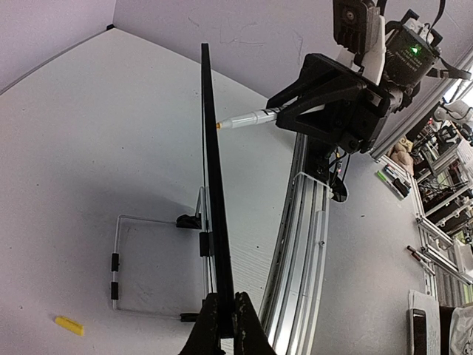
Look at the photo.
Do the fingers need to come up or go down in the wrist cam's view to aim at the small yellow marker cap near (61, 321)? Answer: down
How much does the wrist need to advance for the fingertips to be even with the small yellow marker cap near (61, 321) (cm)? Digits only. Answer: 7.5
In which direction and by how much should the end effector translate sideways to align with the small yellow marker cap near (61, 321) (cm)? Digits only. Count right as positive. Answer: -23.2
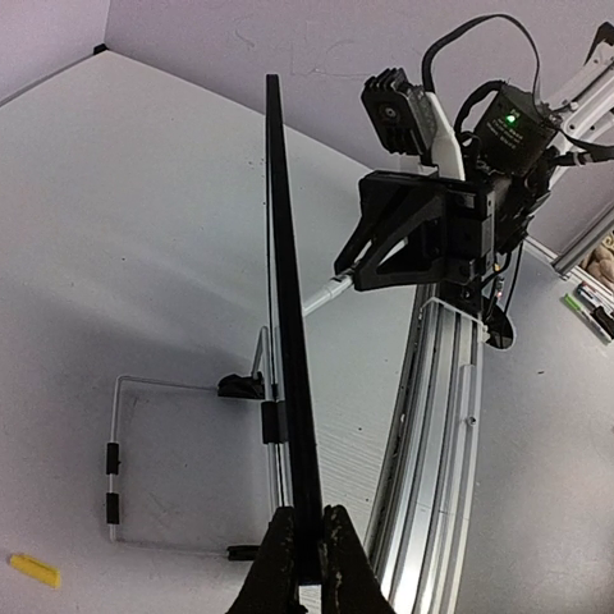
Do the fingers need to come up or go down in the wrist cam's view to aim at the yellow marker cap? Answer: down
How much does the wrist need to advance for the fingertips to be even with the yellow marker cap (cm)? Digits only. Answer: 6.9
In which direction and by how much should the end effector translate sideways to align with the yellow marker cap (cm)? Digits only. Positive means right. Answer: -22.9
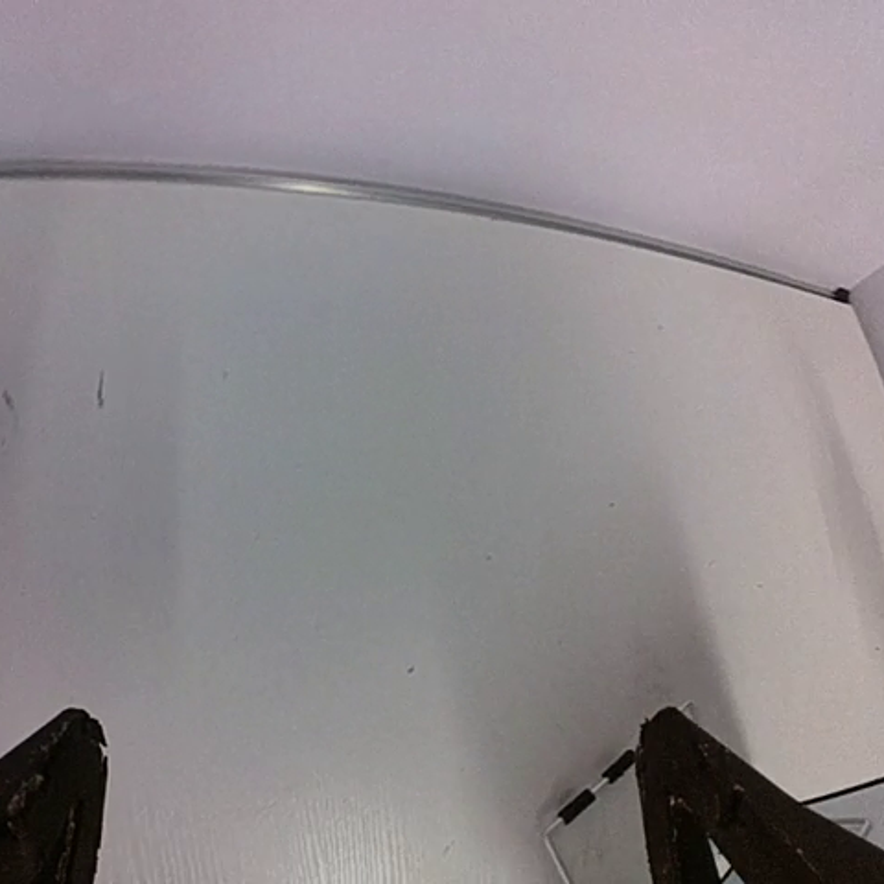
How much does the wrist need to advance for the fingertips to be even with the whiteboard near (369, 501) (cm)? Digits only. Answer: 28.1
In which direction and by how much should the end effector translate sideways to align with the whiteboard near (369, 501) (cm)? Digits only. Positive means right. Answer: -0.6
